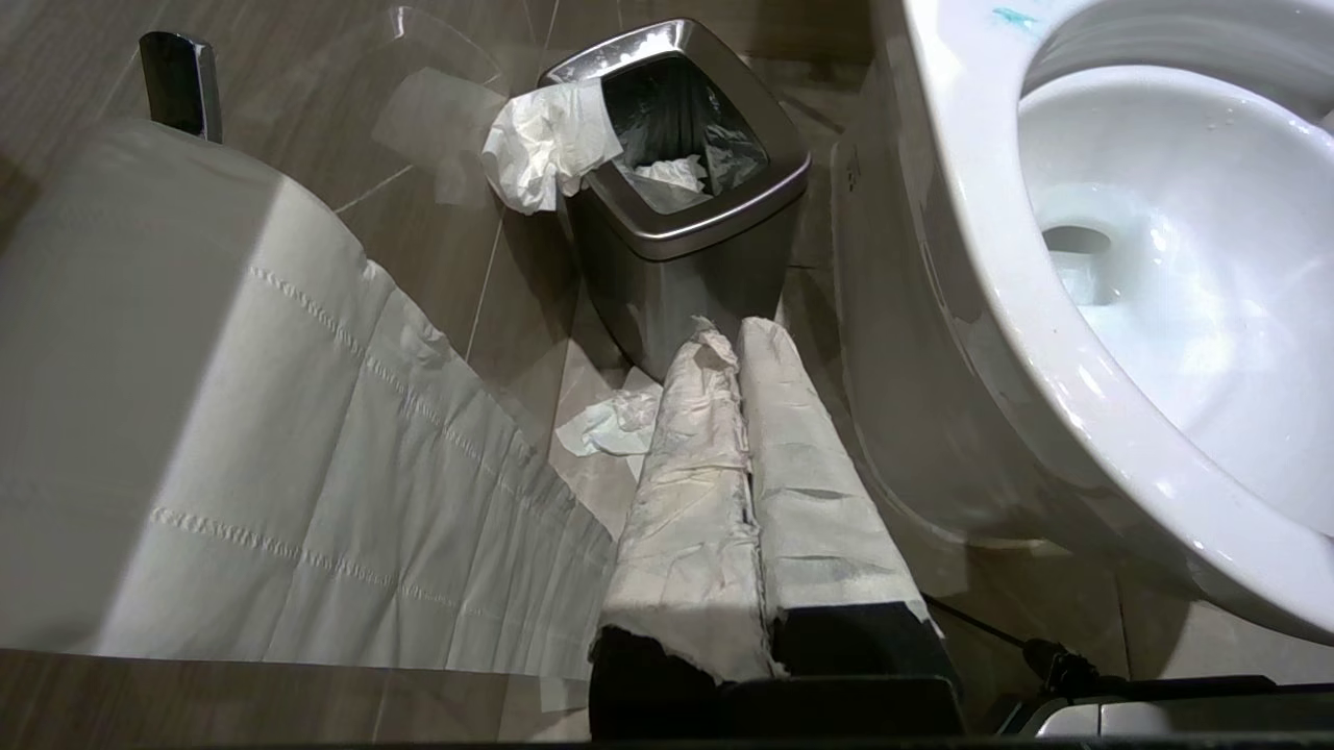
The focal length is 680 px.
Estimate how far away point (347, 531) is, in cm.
18.0
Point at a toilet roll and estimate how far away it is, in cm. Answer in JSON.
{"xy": [155, 366], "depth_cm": 13.0}
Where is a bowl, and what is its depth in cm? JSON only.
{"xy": [1147, 313], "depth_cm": 55.0}
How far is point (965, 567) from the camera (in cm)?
69.9
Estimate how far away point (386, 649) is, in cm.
20.7
